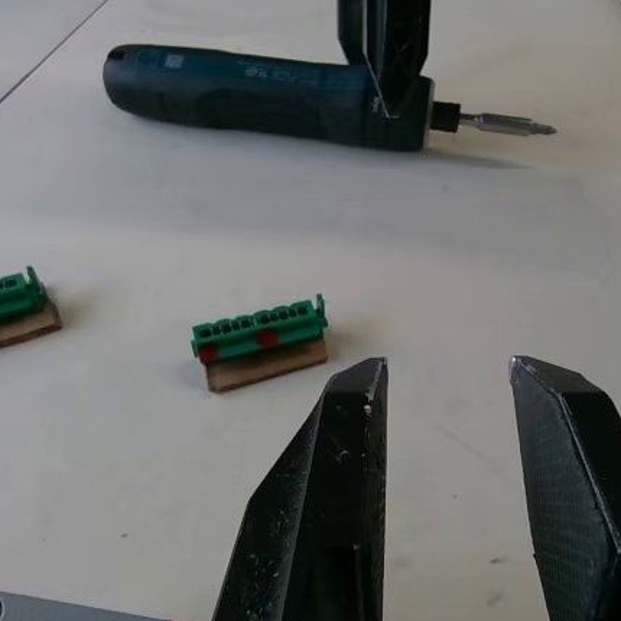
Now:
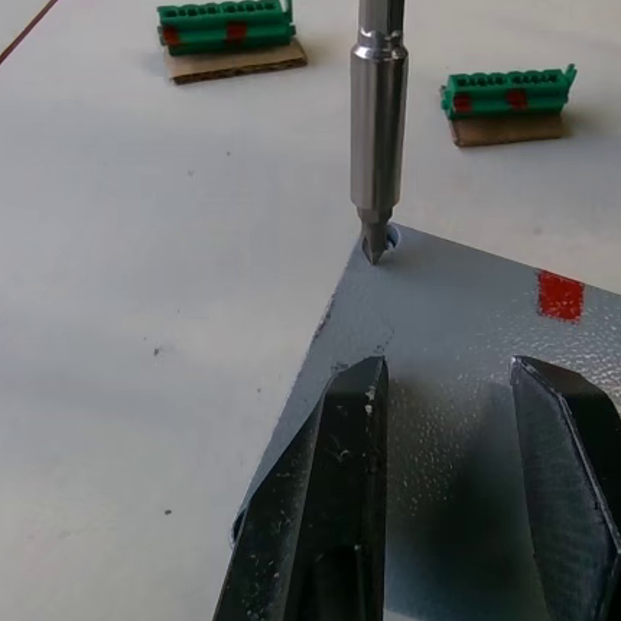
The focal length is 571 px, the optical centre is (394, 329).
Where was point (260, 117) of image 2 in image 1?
[2, 397]
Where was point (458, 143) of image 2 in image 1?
[214, 390]
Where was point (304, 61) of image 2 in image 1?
[57, 326]
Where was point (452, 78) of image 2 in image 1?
[195, 330]
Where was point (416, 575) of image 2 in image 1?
out of view
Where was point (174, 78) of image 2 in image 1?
out of view
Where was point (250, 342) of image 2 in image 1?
out of view
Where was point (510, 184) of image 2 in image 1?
[269, 425]
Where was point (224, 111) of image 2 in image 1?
out of view
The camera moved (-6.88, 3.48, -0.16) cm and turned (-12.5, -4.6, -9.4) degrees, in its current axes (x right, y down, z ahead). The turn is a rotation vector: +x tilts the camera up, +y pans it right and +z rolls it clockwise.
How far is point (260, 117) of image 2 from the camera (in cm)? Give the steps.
In image 1: (2, 397)
Lens distortion: too large to triangulate
Estimated depth ≈ 20.1 cm
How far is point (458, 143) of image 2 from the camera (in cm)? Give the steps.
In image 1: (214, 390)
Lens distortion: small
With the camera's turn undone = (214, 390) rotated by (12.5, 4.6, 9.4) degrees = (265, 239)
Parallax in x = 265 - 458 = -193 px
Pixels from centre = 265 - 394 = -129 px
Depth = (focal length * move right - pixels from centre * move ahead) / parallax = (571 * (-6.88) - (-129) * (-0.16)) / (-193) = (-3928.48 - 20.64) / (-193) = -3949.12 / (-193) = 20.5 cm
